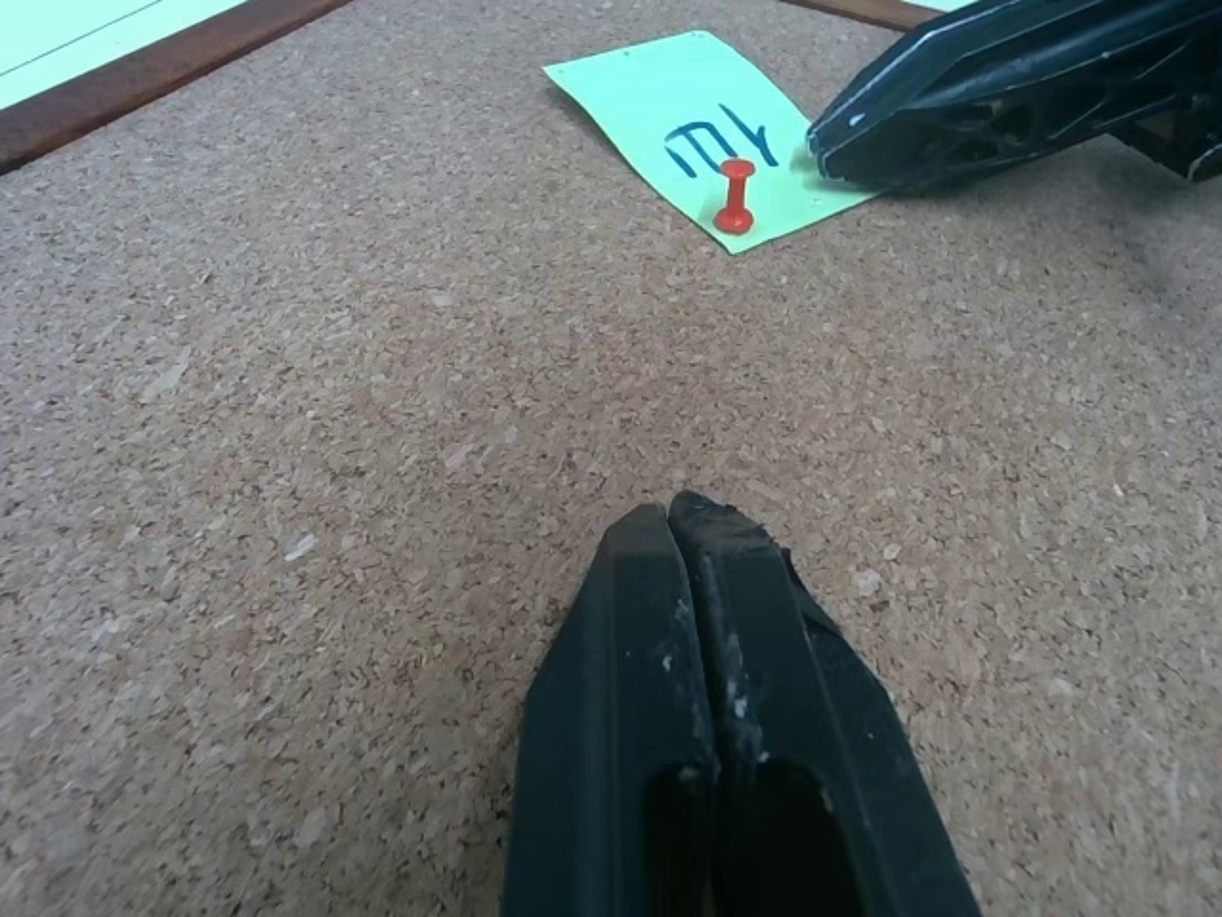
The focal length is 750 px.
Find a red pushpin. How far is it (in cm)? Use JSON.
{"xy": [736, 220], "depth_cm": 15.1}
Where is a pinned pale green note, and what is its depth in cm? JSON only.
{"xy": [680, 104], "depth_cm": 18.3}
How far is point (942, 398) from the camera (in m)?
0.128
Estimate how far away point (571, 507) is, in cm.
10.9
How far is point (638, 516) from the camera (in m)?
0.097
